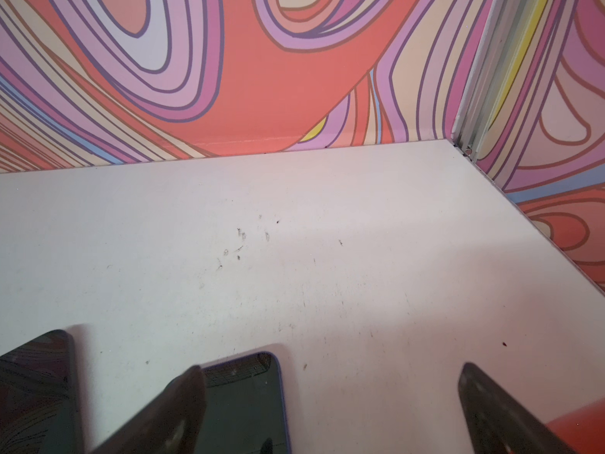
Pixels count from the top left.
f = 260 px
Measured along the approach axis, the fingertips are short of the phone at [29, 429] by 0.8 in.
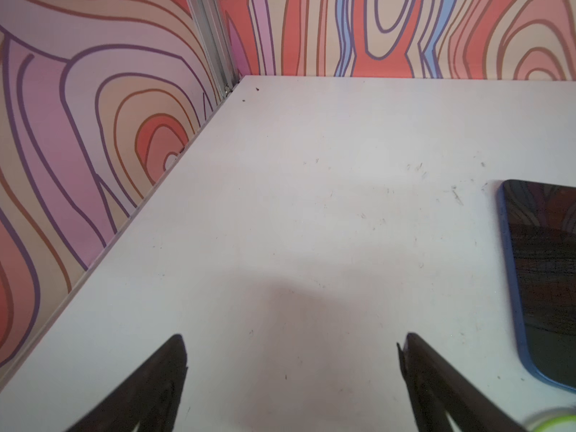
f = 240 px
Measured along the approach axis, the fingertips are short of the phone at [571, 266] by 2.8 in.
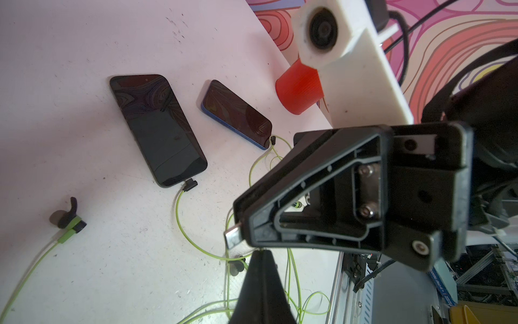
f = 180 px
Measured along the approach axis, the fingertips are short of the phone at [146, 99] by 7.5 in.
